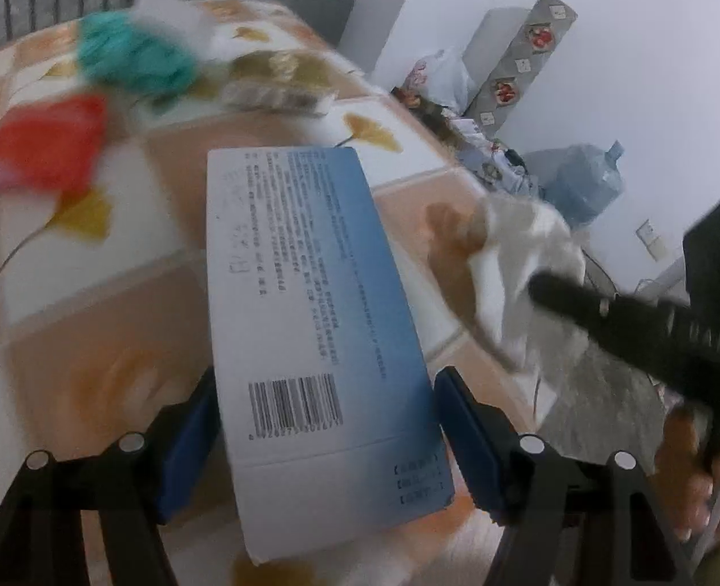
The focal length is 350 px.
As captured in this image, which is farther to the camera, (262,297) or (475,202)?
(475,202)

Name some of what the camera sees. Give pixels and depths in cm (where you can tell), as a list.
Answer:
- blister pack (275,96): 19.9 cm
- red wrapper (47,141): 10.6 cm
- table (87,314): 10.7 cm
- water jug (583,181)

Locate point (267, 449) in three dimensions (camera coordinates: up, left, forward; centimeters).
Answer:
(-4.4, 2.5, 9.0)

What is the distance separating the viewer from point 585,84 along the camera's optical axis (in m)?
1.00

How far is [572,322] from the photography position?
14.5 centimetres

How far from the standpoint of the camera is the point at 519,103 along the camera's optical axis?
1.24 m

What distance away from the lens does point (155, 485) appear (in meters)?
0.06

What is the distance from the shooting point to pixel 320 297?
115mm

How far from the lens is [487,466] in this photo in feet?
0.24

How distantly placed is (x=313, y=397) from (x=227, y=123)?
0.580ft

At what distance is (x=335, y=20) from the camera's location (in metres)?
0.88

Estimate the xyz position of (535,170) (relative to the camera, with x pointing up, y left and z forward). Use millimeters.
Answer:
(532, -786, 1349)

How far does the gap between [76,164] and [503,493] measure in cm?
20.6

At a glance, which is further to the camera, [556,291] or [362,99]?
[362,99]

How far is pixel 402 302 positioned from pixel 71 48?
14.74 inches

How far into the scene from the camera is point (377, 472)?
95mm

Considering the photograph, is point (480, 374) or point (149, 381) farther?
point (480, 374)

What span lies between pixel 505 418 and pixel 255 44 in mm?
352
